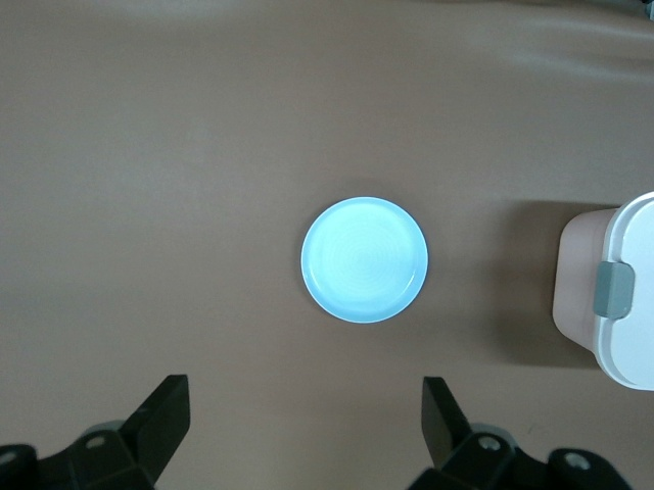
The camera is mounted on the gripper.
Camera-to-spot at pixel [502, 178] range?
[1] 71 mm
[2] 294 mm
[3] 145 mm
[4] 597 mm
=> [4] 597 mm
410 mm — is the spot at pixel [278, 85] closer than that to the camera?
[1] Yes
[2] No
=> [2] No
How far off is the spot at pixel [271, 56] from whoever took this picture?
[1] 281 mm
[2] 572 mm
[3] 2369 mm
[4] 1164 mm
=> [2] 572 mm
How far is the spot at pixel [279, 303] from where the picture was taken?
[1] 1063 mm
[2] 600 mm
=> [2] 600 mm
